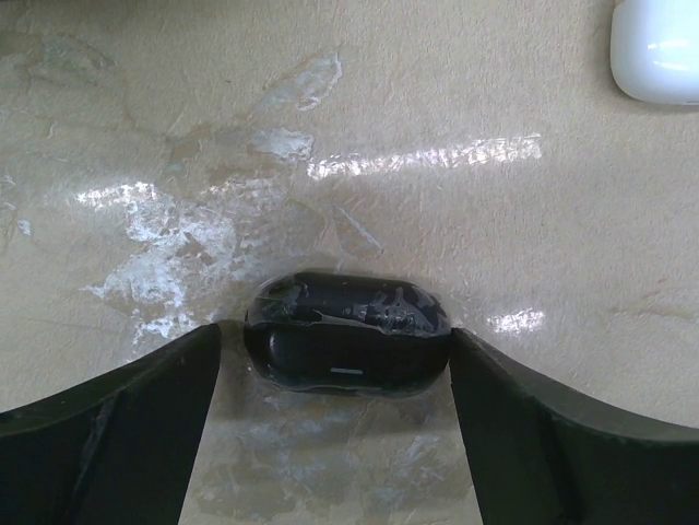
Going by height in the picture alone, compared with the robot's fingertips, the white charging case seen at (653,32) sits higher.
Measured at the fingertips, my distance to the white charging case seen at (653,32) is 13.6 centimetres.
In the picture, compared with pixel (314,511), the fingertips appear higher.
